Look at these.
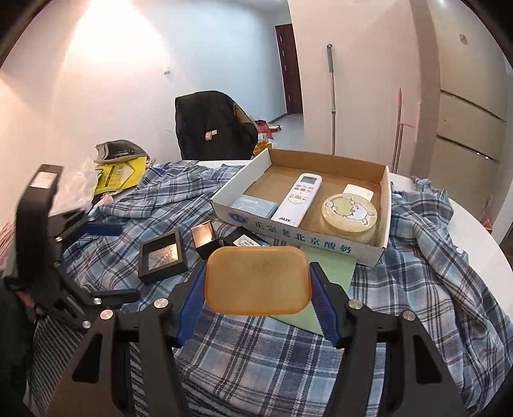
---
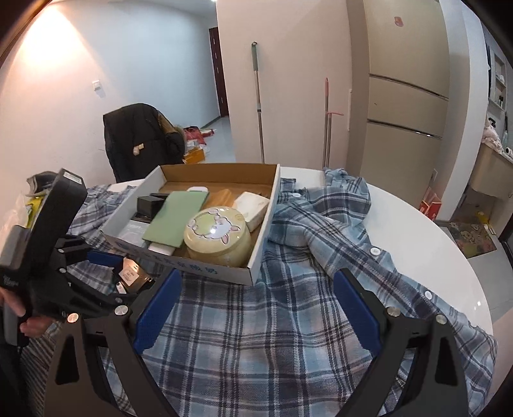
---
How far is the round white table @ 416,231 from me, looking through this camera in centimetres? 23.3
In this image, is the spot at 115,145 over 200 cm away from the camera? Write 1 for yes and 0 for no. 0
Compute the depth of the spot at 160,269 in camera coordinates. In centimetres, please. 22.5
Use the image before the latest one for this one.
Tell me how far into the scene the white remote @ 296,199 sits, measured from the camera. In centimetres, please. 29.2
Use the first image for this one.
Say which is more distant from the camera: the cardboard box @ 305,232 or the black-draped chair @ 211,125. black-draped chair
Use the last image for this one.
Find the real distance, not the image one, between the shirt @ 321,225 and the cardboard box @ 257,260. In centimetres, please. 9.3
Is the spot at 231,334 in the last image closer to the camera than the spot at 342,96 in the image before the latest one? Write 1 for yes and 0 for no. 1
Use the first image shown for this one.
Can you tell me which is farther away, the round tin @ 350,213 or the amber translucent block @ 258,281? round tin
